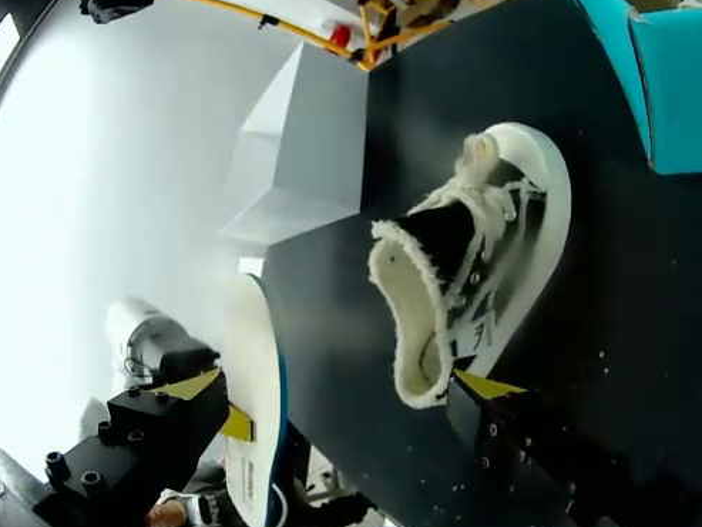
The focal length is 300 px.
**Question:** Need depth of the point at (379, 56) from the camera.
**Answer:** It's about 1.689 m away.

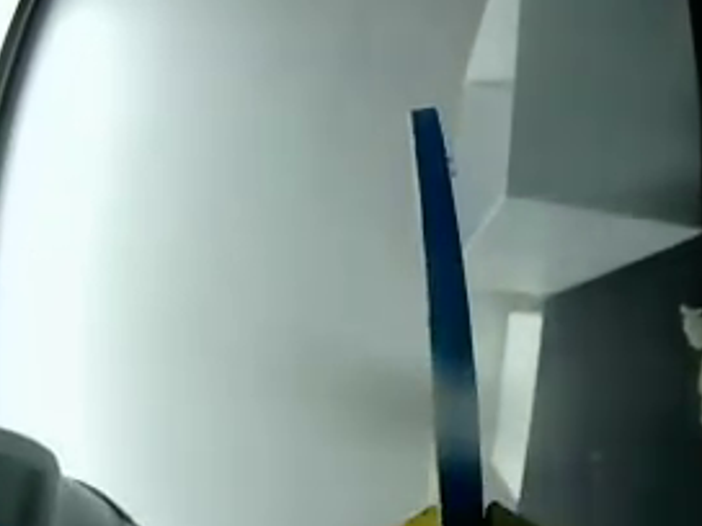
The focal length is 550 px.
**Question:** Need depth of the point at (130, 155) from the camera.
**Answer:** It's about 1.699 m away.

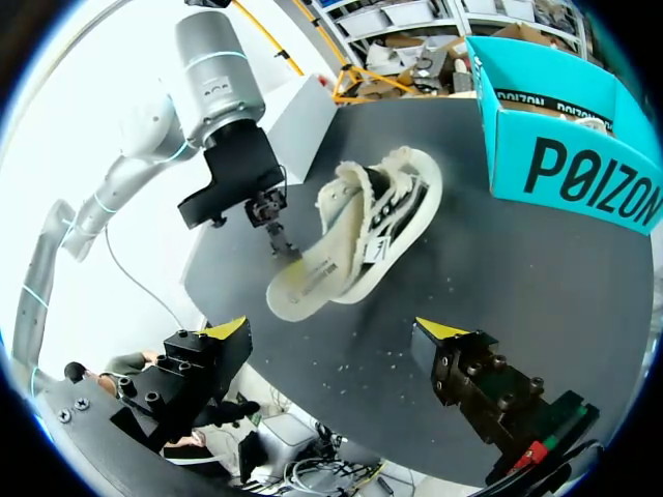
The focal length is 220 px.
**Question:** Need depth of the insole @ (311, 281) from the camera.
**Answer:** It's about 0.246 m away.

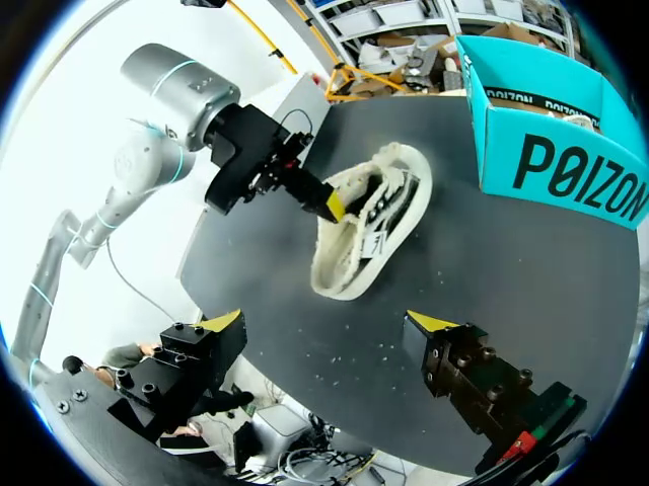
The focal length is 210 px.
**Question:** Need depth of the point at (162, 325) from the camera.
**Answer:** It's about 1.271 m away.

